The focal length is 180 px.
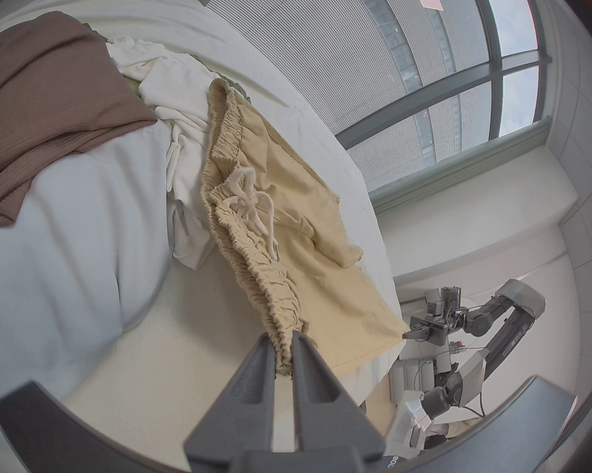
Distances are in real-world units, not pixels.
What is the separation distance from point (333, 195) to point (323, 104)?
105.7 cm

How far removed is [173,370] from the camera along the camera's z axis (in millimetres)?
109

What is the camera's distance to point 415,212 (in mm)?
1897

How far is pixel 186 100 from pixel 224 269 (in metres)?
0.203

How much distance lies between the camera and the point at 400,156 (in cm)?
151.1

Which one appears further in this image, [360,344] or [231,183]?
[360,344]

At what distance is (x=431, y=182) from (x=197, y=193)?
2.165m

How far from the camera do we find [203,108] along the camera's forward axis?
175 millimetres

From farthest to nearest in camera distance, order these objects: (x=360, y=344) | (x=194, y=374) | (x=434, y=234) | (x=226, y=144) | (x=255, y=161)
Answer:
(x=434, y=234) → (x=360, y=344) → (x=255, y=161) → (x=226, y=144) → (x=194, y=374)

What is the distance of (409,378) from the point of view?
5.319ft

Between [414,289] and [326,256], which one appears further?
[414,289]

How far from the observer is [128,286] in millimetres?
95

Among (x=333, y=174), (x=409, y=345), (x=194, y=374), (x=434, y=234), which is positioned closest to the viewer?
(x=194, y=374)

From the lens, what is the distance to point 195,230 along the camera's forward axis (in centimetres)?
16.0

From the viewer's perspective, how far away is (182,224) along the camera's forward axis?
151 mm

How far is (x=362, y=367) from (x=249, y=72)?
856 mm

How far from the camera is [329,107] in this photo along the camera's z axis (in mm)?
1189

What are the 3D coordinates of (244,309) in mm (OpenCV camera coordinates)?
(-57, 83, 194)

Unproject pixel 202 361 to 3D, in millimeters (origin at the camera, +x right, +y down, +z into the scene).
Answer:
(-83, 115, 132)

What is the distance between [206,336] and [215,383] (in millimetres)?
47

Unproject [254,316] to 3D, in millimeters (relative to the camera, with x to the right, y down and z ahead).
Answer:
(-48, 94, 200)

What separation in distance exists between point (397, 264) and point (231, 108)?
2.169 m

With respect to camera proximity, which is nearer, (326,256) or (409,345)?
(326,256)
